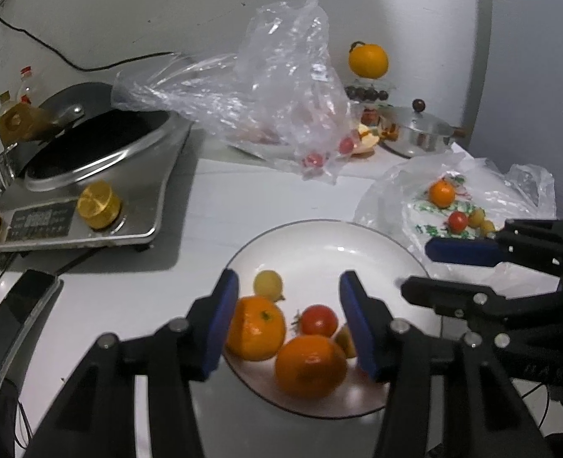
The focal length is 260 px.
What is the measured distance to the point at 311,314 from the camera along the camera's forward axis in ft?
0.562

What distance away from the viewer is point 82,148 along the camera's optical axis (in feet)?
0.813

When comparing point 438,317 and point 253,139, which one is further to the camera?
point 253,139

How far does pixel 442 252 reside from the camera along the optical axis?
0.142 meters

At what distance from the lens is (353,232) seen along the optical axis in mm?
239

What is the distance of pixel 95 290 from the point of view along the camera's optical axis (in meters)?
0.210

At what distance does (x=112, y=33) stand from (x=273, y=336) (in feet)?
2.252

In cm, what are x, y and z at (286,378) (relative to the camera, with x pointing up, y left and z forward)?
(-8.8, -0.2, 13.1)

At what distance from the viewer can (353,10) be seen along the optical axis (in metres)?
0.460

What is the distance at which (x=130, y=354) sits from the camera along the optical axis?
0.069m

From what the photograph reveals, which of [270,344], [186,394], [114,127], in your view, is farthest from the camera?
[114,127]

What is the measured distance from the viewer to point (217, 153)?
1.426 feet

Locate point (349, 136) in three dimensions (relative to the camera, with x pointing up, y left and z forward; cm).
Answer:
(15.3, -11.3, 39.2)

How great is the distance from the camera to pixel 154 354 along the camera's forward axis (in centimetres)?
6.4

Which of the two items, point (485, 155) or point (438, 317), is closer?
point (438, 317)

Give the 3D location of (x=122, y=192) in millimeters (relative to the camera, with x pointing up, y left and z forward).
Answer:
(32, 151, 206)

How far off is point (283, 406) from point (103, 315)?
0.185m

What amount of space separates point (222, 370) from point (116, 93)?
0.397 m

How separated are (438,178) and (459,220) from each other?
0.239 ft

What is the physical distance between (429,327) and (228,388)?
15.7 centimetres

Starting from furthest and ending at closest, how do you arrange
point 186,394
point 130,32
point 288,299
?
1. point 130,32
2. point 288,299
3. point 186,394

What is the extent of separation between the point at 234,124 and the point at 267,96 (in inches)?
2.98

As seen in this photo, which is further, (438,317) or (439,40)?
(439,40)
